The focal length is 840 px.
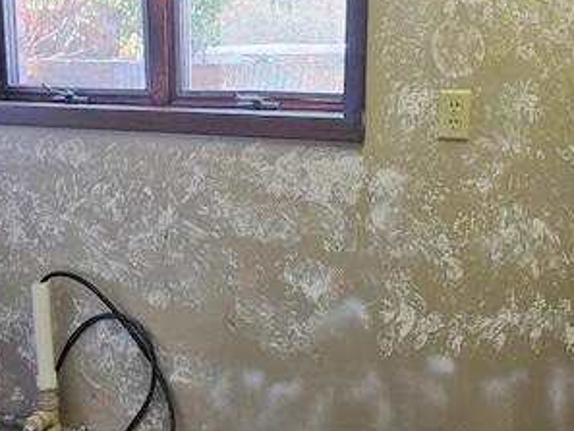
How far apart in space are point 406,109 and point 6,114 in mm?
1067

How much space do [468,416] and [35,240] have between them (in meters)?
1.19

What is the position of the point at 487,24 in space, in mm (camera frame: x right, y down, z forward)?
(405, -389, 1731)

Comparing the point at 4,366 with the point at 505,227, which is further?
the point at 4,366

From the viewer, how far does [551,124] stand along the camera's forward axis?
1.73 metres

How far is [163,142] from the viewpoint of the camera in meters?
2.05

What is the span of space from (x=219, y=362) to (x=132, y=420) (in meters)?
0.32

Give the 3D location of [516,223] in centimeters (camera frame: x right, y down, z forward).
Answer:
(47, 1, 179)

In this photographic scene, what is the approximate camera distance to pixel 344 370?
1.99 m

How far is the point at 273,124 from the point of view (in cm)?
193

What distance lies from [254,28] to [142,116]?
35cm

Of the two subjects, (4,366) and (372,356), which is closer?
(372,356)

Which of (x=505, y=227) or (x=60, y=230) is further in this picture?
(x=60, y=230)

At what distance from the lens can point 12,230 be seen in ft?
7.41

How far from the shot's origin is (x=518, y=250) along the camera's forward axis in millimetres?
1798

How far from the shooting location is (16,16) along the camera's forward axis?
2.26 meters

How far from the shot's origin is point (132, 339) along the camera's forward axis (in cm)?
218

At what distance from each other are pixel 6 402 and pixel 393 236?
49.0 inches

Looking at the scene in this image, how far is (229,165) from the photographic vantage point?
1994 millimetres

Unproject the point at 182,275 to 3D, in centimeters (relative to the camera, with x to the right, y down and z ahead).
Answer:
(-26, 15, 210)

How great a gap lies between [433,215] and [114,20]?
0.95m
